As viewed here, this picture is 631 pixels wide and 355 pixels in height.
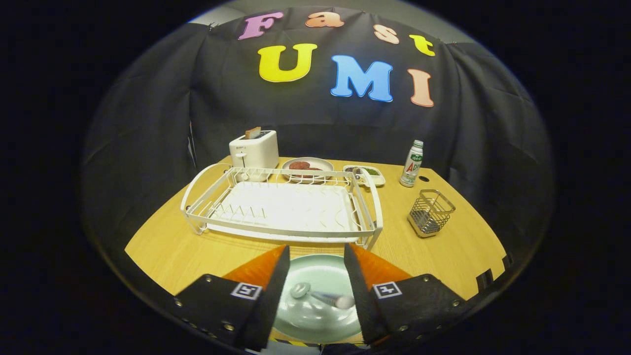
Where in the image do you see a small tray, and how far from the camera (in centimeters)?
(377,179), 59.6 centimeters

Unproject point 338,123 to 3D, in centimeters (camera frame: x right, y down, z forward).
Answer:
(10.2, -37.0, 79.6)

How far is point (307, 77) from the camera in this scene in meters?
0.652

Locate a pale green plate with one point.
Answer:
(315, 276)

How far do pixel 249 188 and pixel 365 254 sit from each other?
1.483 ft

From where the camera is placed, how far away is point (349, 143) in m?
0.859

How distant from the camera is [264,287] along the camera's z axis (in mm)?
72

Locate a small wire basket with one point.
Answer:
(430, 212)

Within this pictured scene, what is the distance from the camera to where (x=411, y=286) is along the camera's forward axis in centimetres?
6.0

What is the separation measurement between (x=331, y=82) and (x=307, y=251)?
84.9 cm

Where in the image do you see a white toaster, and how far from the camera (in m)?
(254, 149), 0.464 m

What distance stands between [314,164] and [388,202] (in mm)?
361

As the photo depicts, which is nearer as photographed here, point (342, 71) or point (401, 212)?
point (401, 212)

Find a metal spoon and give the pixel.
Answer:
(320, 296)

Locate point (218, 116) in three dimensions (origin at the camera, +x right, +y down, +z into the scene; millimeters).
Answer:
(-567, -436, 699)

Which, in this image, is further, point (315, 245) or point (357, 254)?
point (315, 245)

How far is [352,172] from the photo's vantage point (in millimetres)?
476

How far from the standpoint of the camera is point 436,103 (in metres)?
0.690

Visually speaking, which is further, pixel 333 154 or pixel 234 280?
pixel 333 154

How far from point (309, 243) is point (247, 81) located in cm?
90.5

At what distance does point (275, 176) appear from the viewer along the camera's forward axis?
1.943 ft

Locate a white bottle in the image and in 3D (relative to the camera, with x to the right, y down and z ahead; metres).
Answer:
(411, 163), at (0.345, -0.088, 0.531)

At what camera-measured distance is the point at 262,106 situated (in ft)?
2.340
